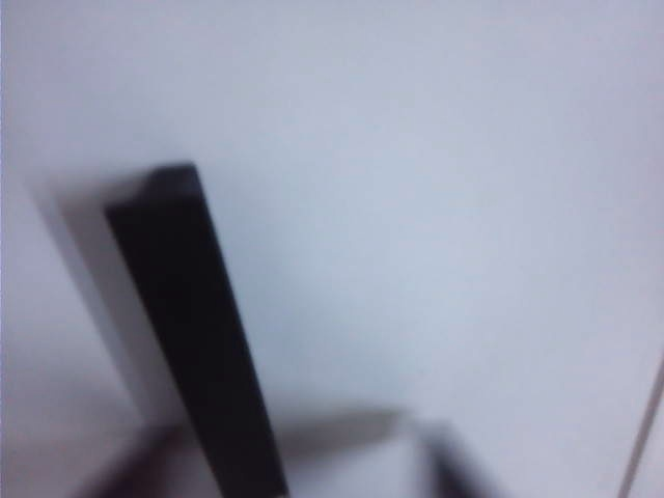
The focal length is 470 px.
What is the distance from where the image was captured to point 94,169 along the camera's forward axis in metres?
0.08

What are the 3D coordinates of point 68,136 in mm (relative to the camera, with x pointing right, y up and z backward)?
(-46, 19, -81)

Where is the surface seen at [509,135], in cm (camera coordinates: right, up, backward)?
(3.2, 2.1, -8.8)

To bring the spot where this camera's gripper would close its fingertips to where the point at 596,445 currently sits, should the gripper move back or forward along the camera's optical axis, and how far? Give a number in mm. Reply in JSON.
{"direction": "forward", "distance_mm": 40}

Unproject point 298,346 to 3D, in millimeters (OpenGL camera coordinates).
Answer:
(-9, -21, -105)

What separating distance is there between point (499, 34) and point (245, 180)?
0.05 m

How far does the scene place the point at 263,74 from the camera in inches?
3.11

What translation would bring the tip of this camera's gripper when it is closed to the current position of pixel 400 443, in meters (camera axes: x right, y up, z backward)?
(0.025, -0.013, -0.029)

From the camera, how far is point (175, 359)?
0.08m

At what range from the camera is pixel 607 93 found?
0.09 m

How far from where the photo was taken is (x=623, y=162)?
0.09m

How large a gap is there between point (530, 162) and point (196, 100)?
6.3 centimetres

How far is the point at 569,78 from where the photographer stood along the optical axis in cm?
8.4

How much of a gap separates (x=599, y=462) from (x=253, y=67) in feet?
0.47

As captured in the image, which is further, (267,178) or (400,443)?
(400,443)

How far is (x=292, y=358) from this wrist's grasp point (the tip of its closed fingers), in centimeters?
1.8

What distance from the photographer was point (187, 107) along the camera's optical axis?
3.17 inches

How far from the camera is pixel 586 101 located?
8.6 centimetres

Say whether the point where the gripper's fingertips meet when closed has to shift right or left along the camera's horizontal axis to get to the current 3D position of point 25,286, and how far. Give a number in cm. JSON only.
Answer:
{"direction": "left", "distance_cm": 5.2}

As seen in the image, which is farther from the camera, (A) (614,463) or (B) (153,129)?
(A) (614,463)

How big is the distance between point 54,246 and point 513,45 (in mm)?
89

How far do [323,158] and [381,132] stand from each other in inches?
0.46

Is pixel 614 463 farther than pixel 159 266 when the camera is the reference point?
Yes

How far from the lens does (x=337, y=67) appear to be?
79 mm

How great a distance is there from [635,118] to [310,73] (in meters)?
0.06
